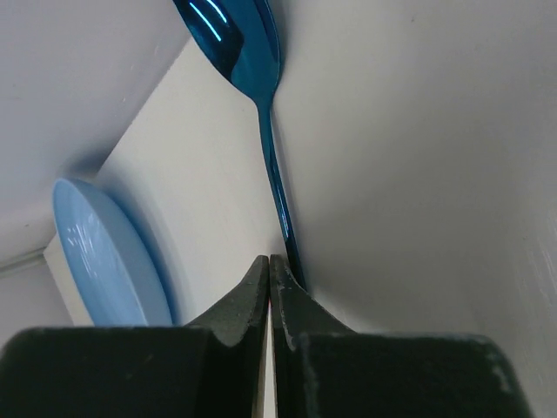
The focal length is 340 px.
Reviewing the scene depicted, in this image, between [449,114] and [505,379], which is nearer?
[505,379]

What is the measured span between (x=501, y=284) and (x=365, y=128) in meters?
0.06

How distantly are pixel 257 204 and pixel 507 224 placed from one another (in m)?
0.09

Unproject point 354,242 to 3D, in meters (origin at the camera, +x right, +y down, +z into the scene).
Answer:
(0.026, 0.010, 0.116)

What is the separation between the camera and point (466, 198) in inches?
3.39

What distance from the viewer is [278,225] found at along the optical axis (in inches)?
5.60

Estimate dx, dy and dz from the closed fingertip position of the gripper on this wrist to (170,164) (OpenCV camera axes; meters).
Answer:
(-0.057, -0.047, 0.043)

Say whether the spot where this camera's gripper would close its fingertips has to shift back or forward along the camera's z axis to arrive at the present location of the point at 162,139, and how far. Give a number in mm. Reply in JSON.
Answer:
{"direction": "forward", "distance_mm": 41}

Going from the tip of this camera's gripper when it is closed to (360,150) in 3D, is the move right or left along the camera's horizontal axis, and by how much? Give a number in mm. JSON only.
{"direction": "right", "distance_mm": 29}

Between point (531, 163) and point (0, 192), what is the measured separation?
33.7 centimetres

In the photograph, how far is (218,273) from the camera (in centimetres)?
19.2

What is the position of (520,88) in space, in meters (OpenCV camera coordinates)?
(0.051, -0.026, 0.071)

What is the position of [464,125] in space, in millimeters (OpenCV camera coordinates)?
(45, -21, 81)

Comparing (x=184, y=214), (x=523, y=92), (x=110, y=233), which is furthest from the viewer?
(x=110, y=233)

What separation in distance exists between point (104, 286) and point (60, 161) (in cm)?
15.7

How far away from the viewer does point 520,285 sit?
83 mm

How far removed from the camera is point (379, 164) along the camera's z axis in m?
0.10

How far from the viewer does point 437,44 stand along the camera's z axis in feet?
0.26

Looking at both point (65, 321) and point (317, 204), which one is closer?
point (317, 204)

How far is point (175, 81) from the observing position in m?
0.16

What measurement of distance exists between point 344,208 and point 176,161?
10.9 cm

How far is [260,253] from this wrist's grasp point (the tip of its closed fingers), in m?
0.009

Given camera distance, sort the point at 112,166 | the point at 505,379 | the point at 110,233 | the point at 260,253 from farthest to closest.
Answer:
1. the point at 112,166
2. the point at 110,233
3. the point at 260,253
4. the point at 505,379

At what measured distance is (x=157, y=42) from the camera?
0.507 feet

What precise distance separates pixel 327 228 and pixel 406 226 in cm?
3.0

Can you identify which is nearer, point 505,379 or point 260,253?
point 505,379

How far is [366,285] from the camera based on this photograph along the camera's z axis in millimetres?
118
